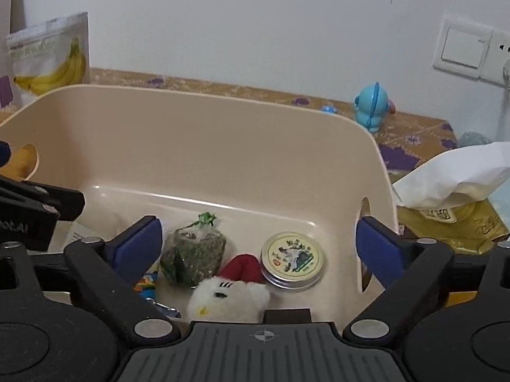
- Check whether the round tin measures more than 8 cm from side to side. (yes/no)
- no
- What's farther from the viewpoint: the green herb bag or the beige plastic bin? Answer in a sentence.
- That would be the beige plastic bin.
- Is the round tin or the red-and-white plush toy the nearer one? Answer in a sentence.
- That's the red-and-white plush toy.
- I want to know how far the banana chips pouch is from the camera. Use cm. Answer in a sentence.
- It's roughly 40.8 cm from the lens.
- What's the z-distance of the tissue pack from the camera in cm? Tell me briefly.
- Depth: 25.1 cm.
- Please give distance of the beige plastic bin at [189, 106] from the round tin at [292, 261]. Use cm. Tell me briefly.
- Approximately 15.8 cm.
